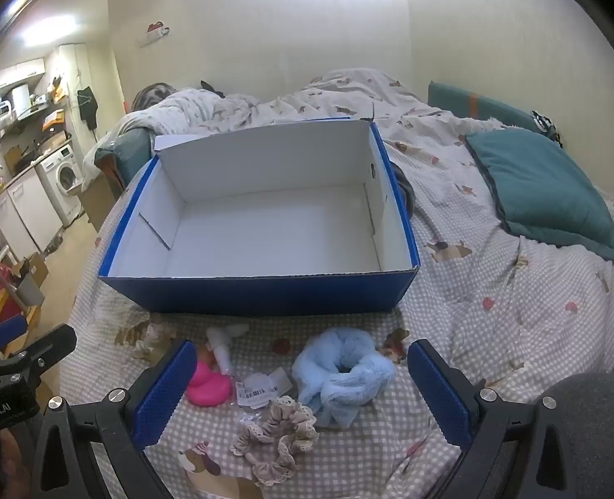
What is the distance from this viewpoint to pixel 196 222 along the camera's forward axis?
1.320 ft

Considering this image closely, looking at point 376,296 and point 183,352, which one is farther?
point 376,296

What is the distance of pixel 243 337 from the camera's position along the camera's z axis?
0.276 meters

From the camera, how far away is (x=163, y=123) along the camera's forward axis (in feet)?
2.185

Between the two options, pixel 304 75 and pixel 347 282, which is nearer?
pixel 347 282

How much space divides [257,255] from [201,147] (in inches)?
7.41

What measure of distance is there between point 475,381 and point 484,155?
63.8 cm

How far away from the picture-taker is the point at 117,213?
0.448 meters

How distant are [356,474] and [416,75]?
6.608 ft

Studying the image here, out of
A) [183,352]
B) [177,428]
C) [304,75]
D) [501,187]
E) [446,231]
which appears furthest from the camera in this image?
[304,75]

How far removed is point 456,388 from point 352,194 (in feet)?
1.170

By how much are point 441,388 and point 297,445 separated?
13.6 cm

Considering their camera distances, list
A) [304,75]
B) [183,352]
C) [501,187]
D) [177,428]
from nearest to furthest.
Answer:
1. [183,352]
2. [177,428]
3. [501,187]
4. [304,75]

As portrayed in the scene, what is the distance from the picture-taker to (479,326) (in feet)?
0.722

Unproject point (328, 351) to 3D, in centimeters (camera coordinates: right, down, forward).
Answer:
(1.9, 8.6, 20.4)

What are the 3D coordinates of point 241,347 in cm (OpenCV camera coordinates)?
(-7.4, 11.0, 26.6)

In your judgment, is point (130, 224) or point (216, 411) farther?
point (130, 224)

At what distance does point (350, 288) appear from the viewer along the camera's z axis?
0.216 metres

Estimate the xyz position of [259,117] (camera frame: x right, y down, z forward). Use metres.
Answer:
(-0.235, -0.677, 1.154)

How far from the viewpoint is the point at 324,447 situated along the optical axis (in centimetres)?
15.8

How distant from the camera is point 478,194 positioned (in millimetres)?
455

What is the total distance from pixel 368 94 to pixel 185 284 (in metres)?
1.316

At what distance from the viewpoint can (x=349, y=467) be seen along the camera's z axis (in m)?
0.145
